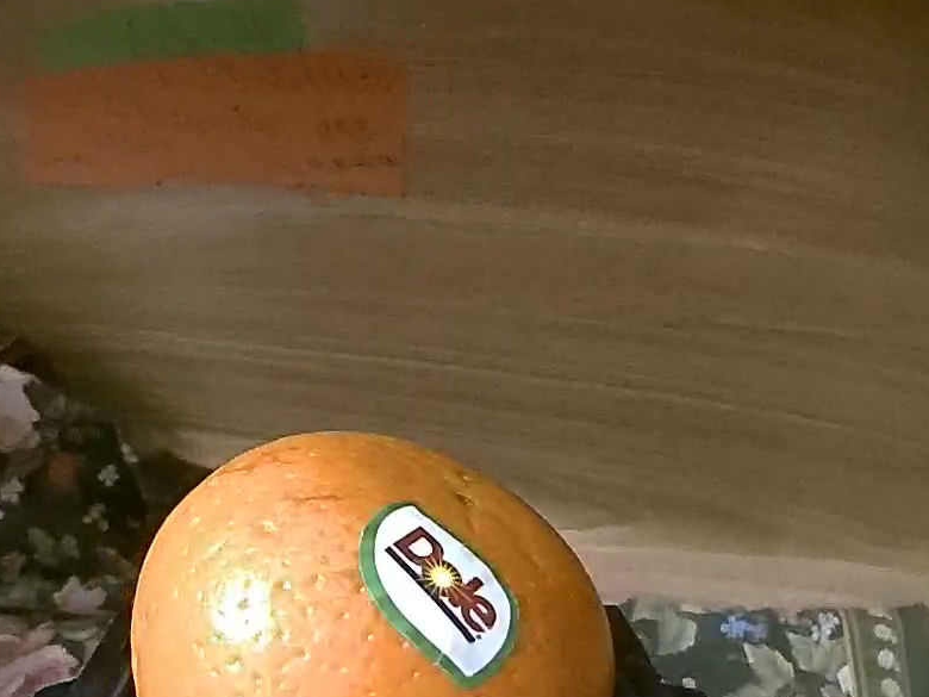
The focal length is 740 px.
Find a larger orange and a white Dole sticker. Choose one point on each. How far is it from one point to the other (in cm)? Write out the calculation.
Larger orange: pixel (376, 655), depth ≈ 7.4 cm
White Dole sticker: pixel (423, 574), depth ≈ 8.0 cm
Gap across the image ≈ 0.9 cm
Depth gap = 8.0 − 7.4 = 0.6 cm
Distance = √(gap across the image² + depth gap²) = √(0.9² + 0.6²) = 1.1 cm
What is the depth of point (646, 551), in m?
0.357
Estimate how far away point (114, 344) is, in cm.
38.4
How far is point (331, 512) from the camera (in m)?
0.085
